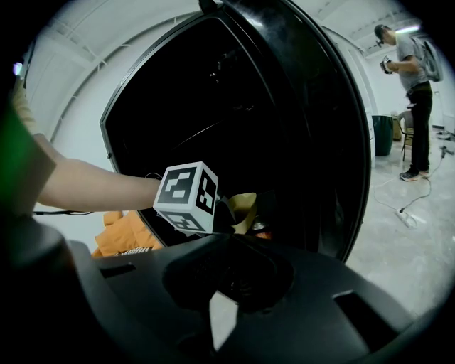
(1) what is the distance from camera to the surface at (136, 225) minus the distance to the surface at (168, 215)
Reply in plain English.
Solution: Close to 23.3 inches.
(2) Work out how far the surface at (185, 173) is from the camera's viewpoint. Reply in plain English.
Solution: That's 5.0 inches.
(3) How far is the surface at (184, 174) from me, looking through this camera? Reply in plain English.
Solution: Around 5.0 inches.
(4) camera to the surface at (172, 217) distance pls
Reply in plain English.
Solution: That's 4.6 inches.
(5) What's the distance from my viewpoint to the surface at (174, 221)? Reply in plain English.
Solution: It's about 5.0 inches away.
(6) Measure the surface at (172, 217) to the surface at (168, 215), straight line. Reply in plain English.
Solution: Roughly 0.2 inches.
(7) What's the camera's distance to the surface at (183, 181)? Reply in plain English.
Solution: I'd estimate 4.8 inches.
